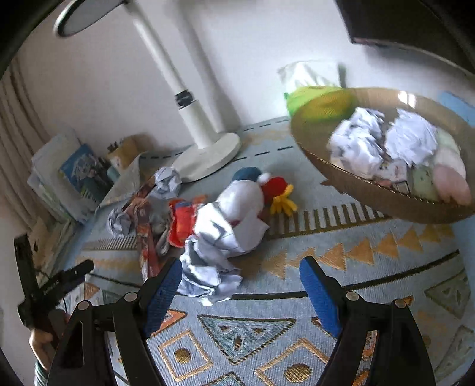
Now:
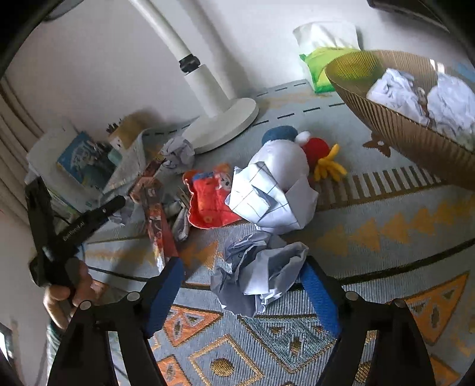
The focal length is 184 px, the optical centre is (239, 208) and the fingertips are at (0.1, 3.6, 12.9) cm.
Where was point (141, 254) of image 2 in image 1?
[128, 264]
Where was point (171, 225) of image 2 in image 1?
[155, 242]
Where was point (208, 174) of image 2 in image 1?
[188, 203]
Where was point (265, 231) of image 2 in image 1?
[219, 252]
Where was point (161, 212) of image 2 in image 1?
[148, 230]
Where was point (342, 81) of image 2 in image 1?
[309, 124]
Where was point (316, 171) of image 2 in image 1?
[271, 207]
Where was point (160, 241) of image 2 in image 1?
[145, 254]
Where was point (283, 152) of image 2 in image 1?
[242, 192]
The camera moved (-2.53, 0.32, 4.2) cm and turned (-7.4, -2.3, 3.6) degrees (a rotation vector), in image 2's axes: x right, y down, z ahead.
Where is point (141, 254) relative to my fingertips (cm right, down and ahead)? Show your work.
Same point in image 1: (128, 264)
Lens distortion: too large to triangulate
Depth by eye ≈ 20.5 cm
Right of the camera ≈ -12.5 cm
Down from the camera ≈ 5.9 cm
Offset = (right, down, depth) - fingertips = (-12.5, 5.9, 20.5) - (0.1, 3.6, 12.9) = (-12.6, 2.3, 7.6) cm
Between the fingers? no
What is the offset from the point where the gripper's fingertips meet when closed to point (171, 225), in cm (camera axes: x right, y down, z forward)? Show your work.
Same point in image 1: (155, 242)
Lens distortion: small
Without the rotation = (155, 242) rotated by (7.4, 2.3, -3.6) degrees = (167, 222)
Shift in x = 167 - 171 = -4 px, too small to triangulate
Depth by eye ≈ 19.6 cm
Right of the camera ≈ -7.6 cm
Down from the camera ≈ 1.8 cm
Offset = (right, down, depth) - fingertips = (-7.6, 1.8, 19.6) - (0.1, 3.6, 12.9) = (-7.7, -1.8, 6.7) cm
Between the fingers? no
